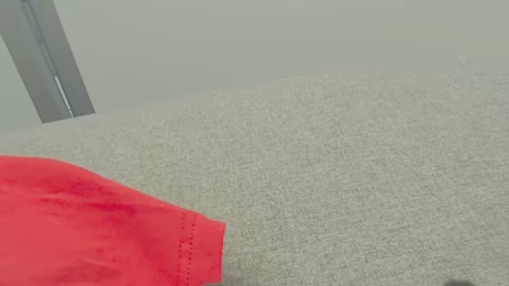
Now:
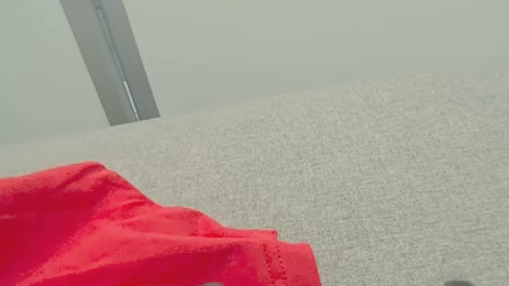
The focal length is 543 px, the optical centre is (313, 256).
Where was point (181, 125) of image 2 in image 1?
[108, 124]
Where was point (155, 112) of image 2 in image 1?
[89, 109]
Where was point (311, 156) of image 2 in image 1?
[239, 155]
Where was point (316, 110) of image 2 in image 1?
[247, 107]
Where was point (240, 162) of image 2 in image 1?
[165, 162]
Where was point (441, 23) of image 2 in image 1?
[380, 17]
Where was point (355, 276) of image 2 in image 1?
[277, 279]
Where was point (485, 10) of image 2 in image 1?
[423, 4]
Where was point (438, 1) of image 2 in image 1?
out of view
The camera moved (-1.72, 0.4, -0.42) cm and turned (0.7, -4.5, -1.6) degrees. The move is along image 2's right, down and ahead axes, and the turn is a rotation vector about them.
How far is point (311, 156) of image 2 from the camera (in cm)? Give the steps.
In image 1: (239, 155)
Lens distortion: small
Without the rotation = (239, 155) rotated by (-0.7, 4.5, 1.6) degrees = (285, 161)
Disparity in x = 285 - 311 = -26 px
Pixels from centre = 285 - 313 = -28 px
Depth = (focal length * move right - pixels from centre * move ahead) / disparity = (543 * (-1.72) - (-28) * (-0.42)) / (-26) = (-933.96 - 11.76) / (-26) = -945.72 / (-26) = 36.4 cm
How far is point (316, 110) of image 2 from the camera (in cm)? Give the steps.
In image 1: (247, 107)
Lens distortion: small
Without the rotation = (247, 107) rotated by (-0.7, 4.5, 1.6) degrees = (294, 114)
Disparity in x = 294 - 316 = -22 px
Pixels from centre = 294 - 313 = -19 px
Depth = (focal length * move right - pixels from centre * move ahead) / disparity = (543 * (-1.72) - (-19) * (-0.42)) / (-22) = (-933.96 - 7.98) / (-22) = -941.94 / (-22) = 42.8 cm
